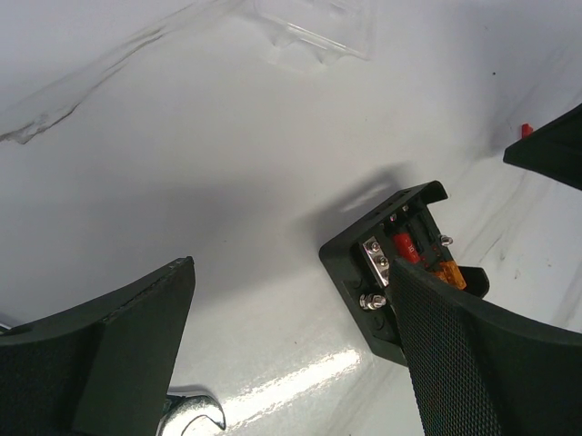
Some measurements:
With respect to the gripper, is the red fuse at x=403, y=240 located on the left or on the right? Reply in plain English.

Measured against the claw, the red fuse at x=403, y=240 lies right.

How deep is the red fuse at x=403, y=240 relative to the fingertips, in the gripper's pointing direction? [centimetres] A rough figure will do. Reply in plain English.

The approach depth from the fingertips to the red fuse at x=403, y=240 is about 4 cm.

